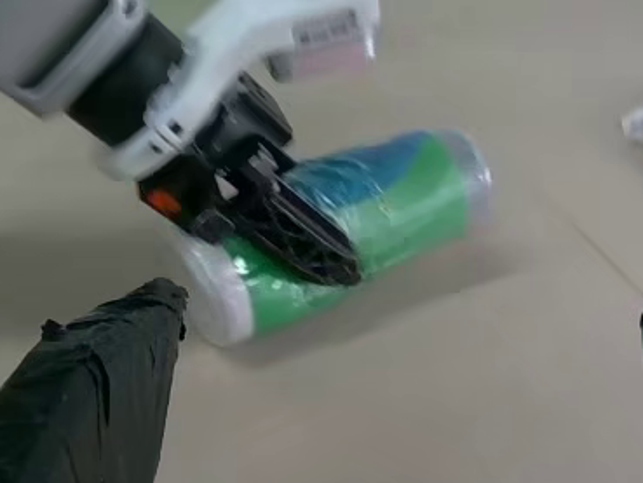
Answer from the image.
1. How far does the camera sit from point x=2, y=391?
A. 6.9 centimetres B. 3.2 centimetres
A. 6.9 centimetres
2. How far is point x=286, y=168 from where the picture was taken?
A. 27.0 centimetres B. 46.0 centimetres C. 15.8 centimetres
A. 27.0 centimetres
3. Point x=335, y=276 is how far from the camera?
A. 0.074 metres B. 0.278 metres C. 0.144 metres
B. 0.278 metres
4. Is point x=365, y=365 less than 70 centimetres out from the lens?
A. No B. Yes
B. Yes
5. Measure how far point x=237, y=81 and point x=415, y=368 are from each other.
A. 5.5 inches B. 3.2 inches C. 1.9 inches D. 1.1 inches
A. 5.5 inches
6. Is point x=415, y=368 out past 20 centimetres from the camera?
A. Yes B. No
A. Yes
